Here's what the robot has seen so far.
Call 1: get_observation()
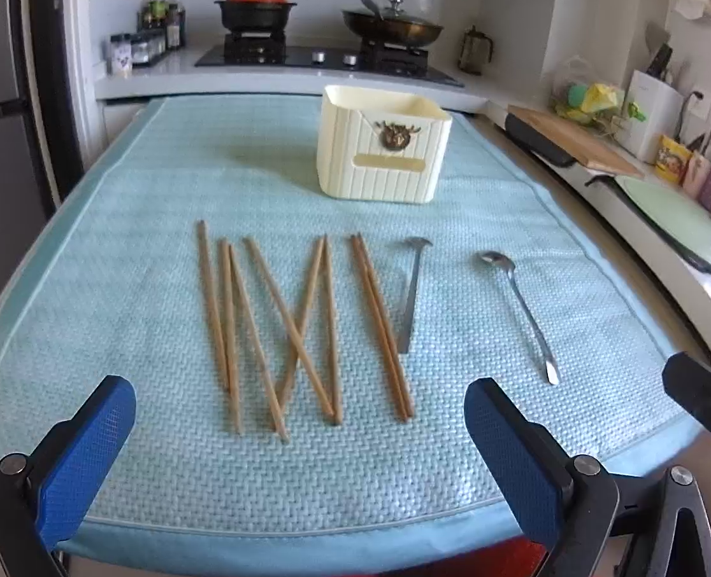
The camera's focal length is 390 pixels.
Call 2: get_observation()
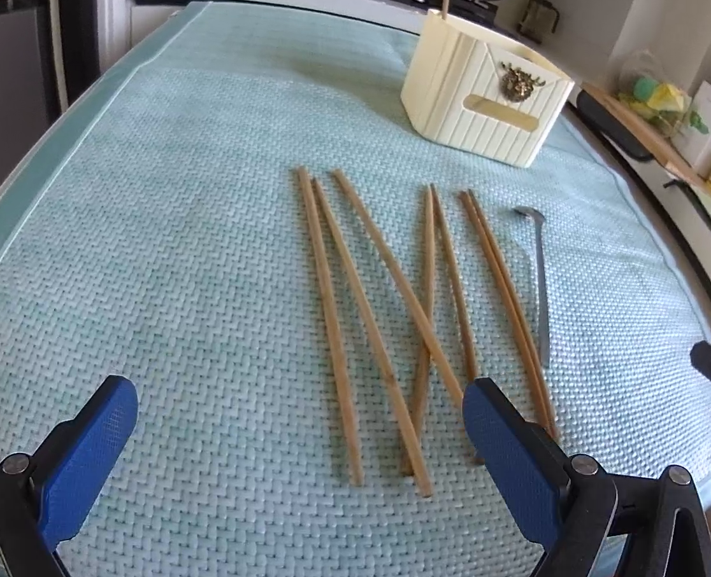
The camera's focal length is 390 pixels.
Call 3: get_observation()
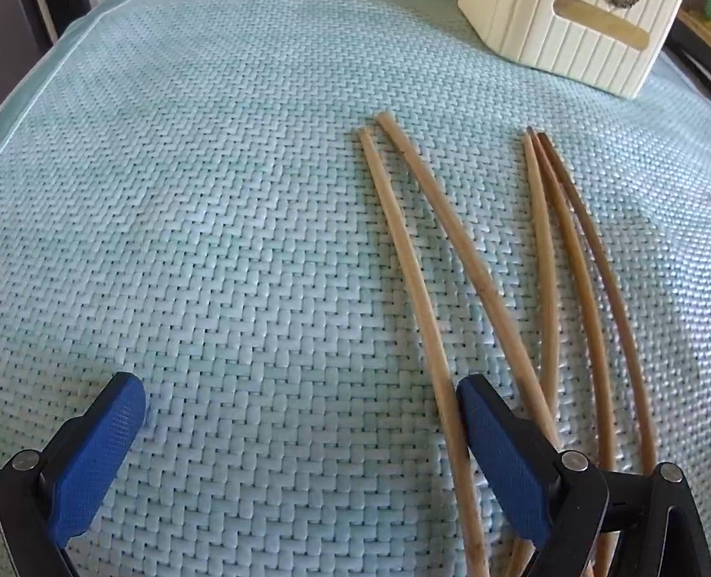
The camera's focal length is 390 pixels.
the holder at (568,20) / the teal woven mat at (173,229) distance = 11.4 in
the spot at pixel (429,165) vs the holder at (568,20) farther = the holder at (568,20)
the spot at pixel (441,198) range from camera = 5.9 in
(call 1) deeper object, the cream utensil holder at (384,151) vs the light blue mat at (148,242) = the cream utensil holder
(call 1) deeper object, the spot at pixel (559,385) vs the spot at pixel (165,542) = the spot at pixel (559,385)
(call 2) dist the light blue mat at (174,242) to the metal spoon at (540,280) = 10.7 in
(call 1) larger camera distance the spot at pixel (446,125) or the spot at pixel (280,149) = the spot at pixel (280,149)
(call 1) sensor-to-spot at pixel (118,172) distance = 19.4 in
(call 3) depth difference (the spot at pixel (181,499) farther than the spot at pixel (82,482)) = 1.2 in
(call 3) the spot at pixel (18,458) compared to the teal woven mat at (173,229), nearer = the spot at pixel (18,458)
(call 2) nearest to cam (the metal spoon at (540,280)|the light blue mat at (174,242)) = the light blue mat
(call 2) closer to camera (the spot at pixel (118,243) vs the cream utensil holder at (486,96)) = the spot at pixel (118,243)
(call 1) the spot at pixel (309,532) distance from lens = 8.4 in
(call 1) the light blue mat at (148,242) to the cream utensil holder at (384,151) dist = 12.0 in
